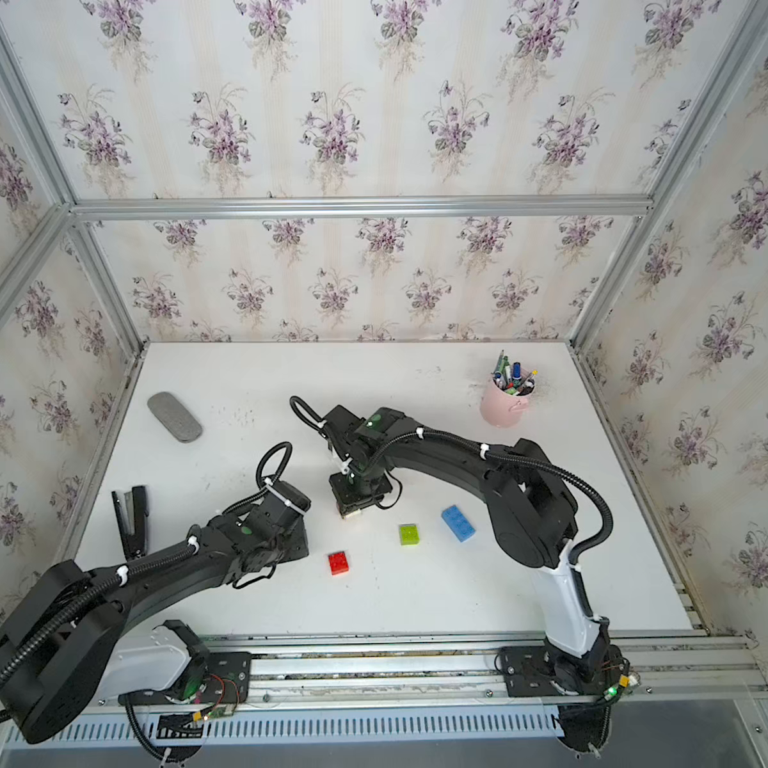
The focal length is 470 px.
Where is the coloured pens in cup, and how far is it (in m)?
(508, 376), 1.027 m
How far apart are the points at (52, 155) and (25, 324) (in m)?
0.315
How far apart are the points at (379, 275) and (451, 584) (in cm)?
69.2
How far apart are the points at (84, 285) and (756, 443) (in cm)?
132.9
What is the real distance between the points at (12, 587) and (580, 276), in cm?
132.9
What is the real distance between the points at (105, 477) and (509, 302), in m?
1.020
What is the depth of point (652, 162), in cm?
92.2
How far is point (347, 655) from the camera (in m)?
0.775
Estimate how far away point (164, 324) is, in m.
1.202
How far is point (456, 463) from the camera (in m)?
0.582
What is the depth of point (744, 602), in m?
0.781
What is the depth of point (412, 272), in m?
1.117
